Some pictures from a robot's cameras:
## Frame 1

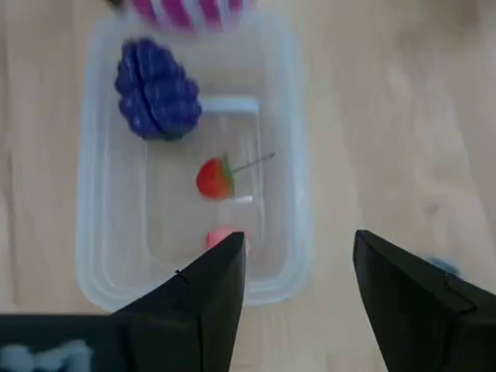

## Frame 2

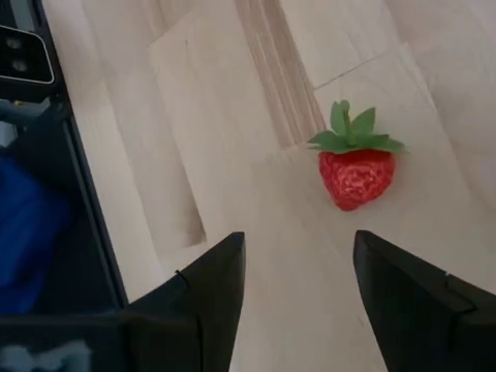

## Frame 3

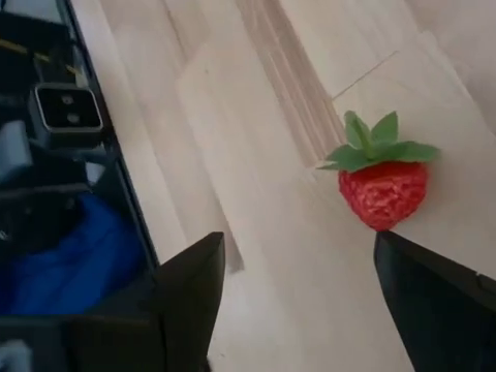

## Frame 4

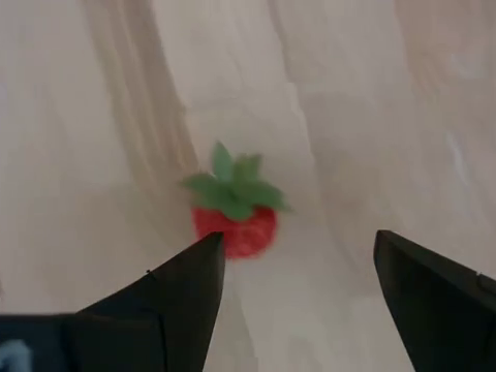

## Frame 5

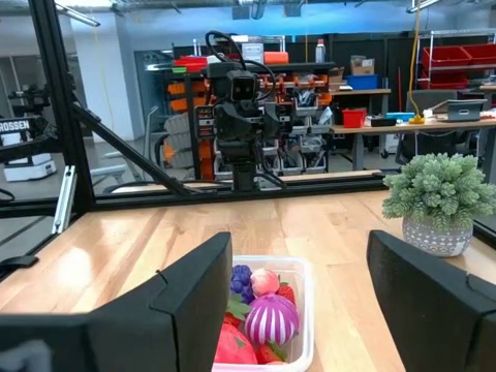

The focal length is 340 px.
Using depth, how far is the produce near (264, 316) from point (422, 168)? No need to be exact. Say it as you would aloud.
Three hundred three millimetres.

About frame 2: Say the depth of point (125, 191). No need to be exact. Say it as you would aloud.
Two hundred forty-two millimetres.

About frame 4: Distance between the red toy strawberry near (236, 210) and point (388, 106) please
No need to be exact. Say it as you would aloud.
Seventy-six millimetres.

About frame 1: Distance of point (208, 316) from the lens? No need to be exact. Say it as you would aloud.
Sixty-four millimetres.

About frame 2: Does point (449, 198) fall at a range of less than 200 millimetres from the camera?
Yes.

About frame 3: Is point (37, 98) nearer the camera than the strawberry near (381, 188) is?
No.

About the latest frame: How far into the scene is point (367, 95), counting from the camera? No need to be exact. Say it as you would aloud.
Four thousand four hundred sixty-nine millimetres.

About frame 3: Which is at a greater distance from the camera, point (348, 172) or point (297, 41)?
Point (297, 41).

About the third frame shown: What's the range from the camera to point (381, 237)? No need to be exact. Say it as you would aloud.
Ninety-eight millimetres.

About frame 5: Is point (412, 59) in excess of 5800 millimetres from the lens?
No.

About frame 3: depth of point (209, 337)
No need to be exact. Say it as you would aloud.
Eighty-nine millimetres.

